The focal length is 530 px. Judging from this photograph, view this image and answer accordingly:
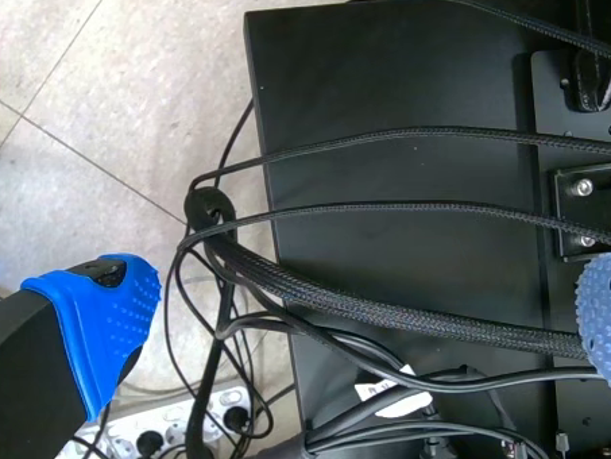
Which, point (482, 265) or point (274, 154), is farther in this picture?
point (482, 265)

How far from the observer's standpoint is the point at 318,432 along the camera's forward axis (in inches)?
11.13

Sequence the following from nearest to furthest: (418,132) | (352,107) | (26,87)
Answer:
(418,132), (352,107), (26,87)

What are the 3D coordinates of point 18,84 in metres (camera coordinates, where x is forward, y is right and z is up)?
(0.864, -0.455, 0.229)

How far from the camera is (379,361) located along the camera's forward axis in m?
0.285

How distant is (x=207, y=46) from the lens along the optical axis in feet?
2.937

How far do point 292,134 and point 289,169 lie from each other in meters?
0.019

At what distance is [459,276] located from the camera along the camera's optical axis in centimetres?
31.1

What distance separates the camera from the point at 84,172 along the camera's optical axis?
0.888 meters

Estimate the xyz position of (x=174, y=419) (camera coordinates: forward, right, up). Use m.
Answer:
(0.922, -0.229, -0.333)

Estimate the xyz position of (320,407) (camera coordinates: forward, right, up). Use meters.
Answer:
(0.308, 0.009, -0.105)

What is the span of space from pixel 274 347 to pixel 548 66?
2.401ft

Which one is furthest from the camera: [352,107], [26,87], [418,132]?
[26,87]

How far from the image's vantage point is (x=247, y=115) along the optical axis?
2.953 feet

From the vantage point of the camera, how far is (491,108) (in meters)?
0.306

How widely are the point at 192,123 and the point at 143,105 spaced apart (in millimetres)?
82

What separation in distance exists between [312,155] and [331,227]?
0.041 meters

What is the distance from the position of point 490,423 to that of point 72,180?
0.782 metres

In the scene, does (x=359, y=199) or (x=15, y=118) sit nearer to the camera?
(x=359, y=199)

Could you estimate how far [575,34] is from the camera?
255 mm

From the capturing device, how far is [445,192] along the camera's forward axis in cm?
30.6

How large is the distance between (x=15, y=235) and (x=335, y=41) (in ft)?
2.545
